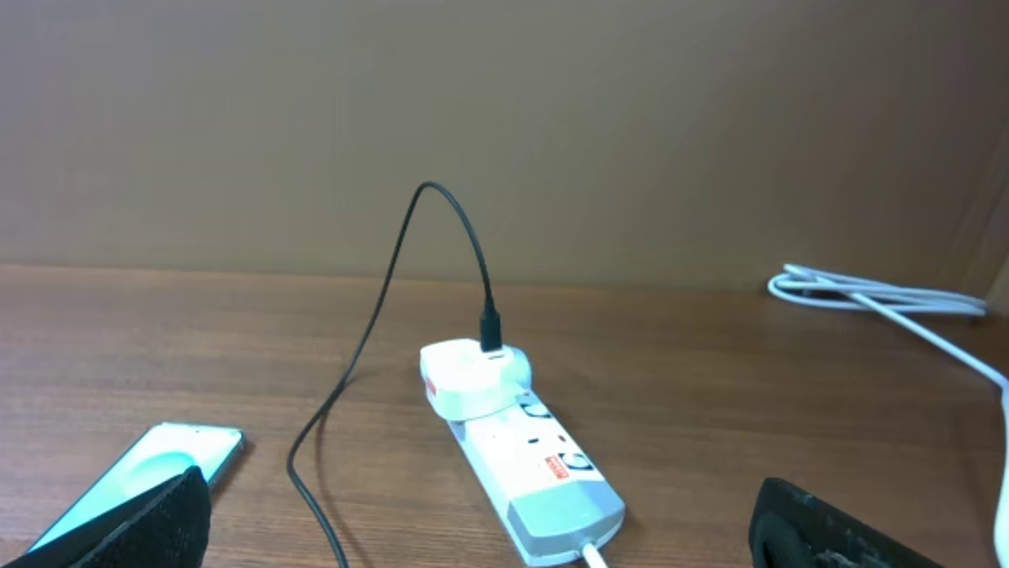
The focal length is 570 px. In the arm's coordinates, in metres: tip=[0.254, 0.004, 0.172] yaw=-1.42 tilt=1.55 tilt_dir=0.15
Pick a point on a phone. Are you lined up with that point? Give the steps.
Phone: pixel (176, 447)
Going straight down, the gripper lands: below the image
Gap right in the image ≈ -0.195 m
Gap up in the image ≈ 0.217 m
Image right, in the arm's axes = (cos(yaw), sin(yaw)) = (cos(-1.42), sin(-1.42)) = (0.150, -0.989)
Image up, in the arm's axes = (-sin(yaw), cos(yaw)) = (0.989, 0.150)
Move = gap right × image right + gap up × image up = -0.195 × (0.150, -0.989) + 0.217 × (0.989, 0.150) = (0.185, 0.225) m
Goal = tip + move = (0.254, 0.004) + (0.185, 0.225) = (0.439, 0.229) m
Distance to move = √(0.185² + 0.225²) = 0.291 m
Lined up (within 0.02 m)? 0.291 ≥ 0.02, so no
